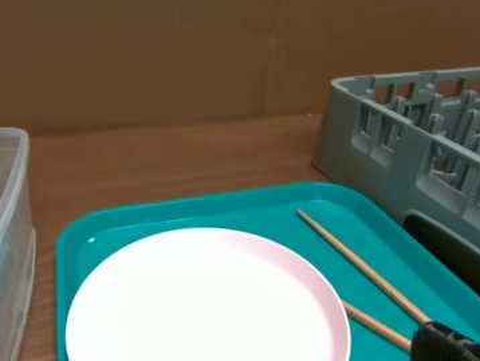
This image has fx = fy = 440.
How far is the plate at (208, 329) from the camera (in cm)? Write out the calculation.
True size: about 18.5 cm
Edge pixels: (66, 327), (347, 325)
Size in pixels = sqrt((347 - 66)^2 + (327 - 325)^2) = 281 px
Depth = focal length * true size / size in pixels = 440 * 18.5 / 281 = 29.0 cm
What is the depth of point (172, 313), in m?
0.313
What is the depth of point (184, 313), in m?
0.314
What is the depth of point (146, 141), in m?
0.585
